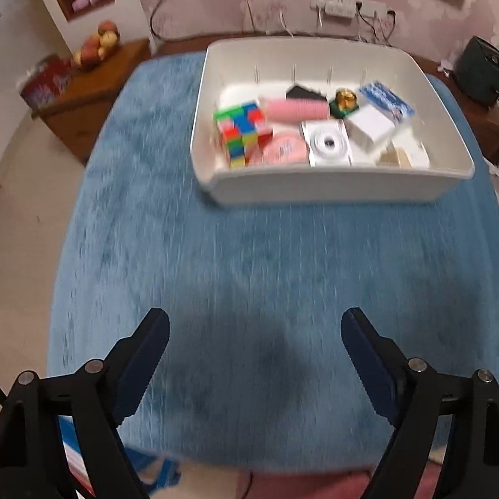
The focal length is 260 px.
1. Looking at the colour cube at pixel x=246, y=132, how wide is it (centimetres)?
5.8 centimetres
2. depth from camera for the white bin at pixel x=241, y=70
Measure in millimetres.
341 millimetres
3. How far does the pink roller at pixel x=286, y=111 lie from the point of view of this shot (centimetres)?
31.2 centimetres
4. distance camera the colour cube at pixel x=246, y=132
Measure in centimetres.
26.7 centimetres
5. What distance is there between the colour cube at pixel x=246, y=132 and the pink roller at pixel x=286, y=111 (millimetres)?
86 millimetres
